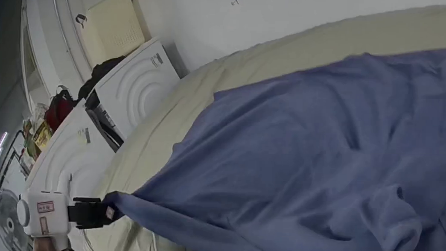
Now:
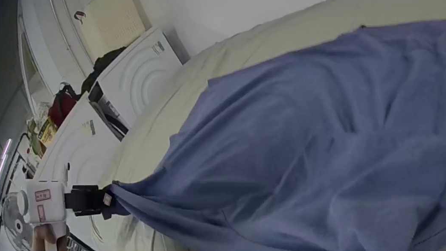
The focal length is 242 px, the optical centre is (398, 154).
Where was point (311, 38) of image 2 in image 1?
[313, 60]
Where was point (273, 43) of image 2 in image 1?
[275, 63]
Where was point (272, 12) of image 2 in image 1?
[274, 31]
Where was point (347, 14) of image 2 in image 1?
[349, 38]
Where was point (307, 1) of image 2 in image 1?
[309, 22]
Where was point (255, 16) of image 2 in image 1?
[257, 34]
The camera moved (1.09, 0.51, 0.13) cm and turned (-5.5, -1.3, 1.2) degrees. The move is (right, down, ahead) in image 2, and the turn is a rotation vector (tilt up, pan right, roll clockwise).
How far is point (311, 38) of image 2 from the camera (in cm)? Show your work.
Same point in image 1: (313, 60)
Lens distortion: too large to triangulate
Estimated depth ≈ 55.0 cm
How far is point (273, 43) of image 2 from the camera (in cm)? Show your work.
Same point in image 1: (275, 63)
Lens distortion: too large to triangulate
Estimated depth ≈ 62.0 cm
